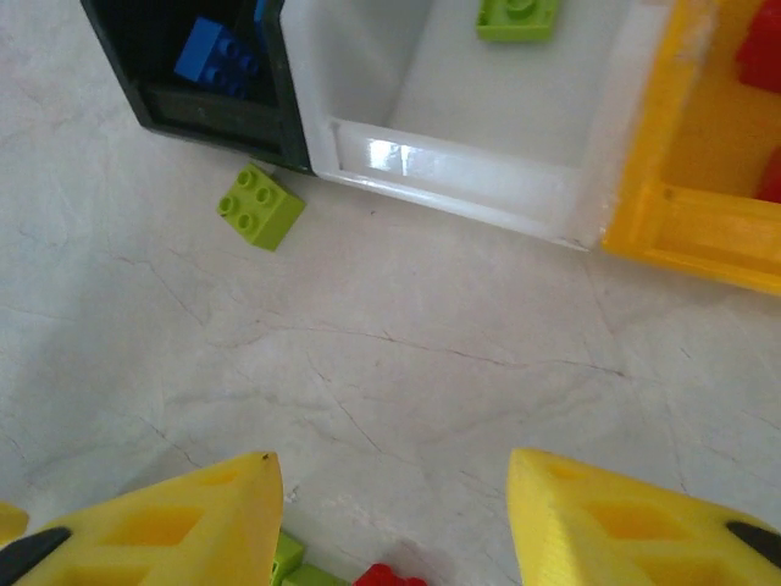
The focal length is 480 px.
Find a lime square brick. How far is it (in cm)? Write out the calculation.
Position in the image: (259, 208)
Endpoints: (231, 188), (288, 231)
Apparent size = √((288 − 231)² + (231 − 188)²) = 71 px
Actual size ≈ 3.6 cm
Depth = focal length × actual size / apparent size = 480 × 3.6 / 71 = 24.3 cm
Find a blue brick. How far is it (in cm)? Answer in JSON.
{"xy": [215, 61], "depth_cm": 24.7}
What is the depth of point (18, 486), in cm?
31.2
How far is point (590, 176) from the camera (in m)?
0.146
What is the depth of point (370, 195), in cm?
23.5
